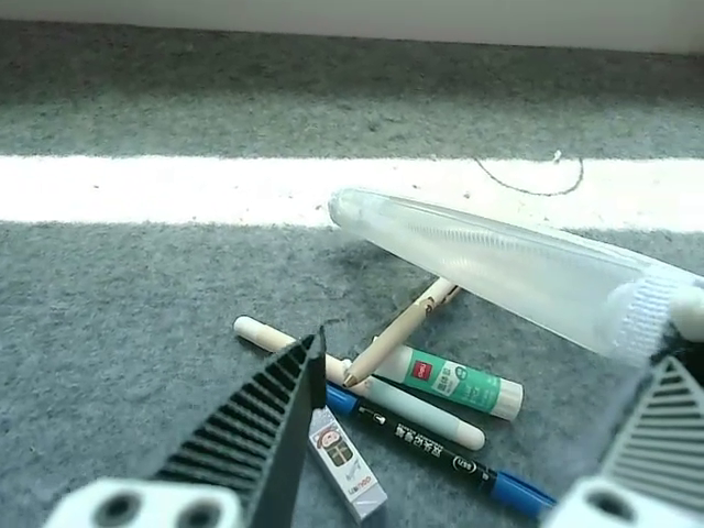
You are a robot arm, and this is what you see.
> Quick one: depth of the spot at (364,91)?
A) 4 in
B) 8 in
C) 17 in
C)
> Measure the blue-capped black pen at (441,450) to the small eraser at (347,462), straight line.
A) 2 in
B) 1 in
A)
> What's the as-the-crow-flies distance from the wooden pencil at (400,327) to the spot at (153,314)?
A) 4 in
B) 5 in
B)
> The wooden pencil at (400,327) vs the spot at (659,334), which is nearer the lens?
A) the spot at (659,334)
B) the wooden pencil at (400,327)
A)
